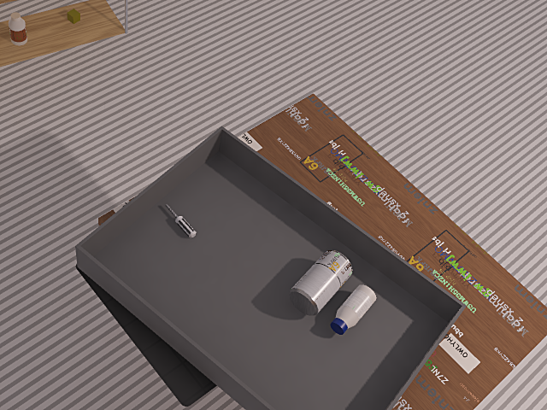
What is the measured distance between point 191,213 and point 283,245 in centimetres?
19.4

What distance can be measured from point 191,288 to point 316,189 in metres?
0.360

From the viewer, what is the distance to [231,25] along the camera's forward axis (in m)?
2.745

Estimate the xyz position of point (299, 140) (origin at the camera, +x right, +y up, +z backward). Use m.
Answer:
(0.057, 0.142, -1.651)

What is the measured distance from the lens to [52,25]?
259.0cm

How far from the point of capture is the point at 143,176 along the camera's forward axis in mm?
2301

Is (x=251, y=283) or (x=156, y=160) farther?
(x=156, y=160)

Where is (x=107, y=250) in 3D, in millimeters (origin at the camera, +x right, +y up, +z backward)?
(-313, -86, -1414)

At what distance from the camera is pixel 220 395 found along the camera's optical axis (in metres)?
1.950

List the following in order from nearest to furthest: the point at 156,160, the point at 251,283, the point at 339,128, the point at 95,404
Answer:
the point at 251,283 < the point at 339,128 < the point at 95,404 < the point at 156,160

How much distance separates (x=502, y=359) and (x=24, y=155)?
1529mm

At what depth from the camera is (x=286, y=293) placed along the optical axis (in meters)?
1.425

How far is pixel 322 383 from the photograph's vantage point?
1.335 metres

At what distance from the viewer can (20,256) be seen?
2.080 metres

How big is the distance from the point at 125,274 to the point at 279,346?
1.035 ft

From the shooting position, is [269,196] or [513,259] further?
[513,259]

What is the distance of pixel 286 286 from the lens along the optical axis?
1434 mm
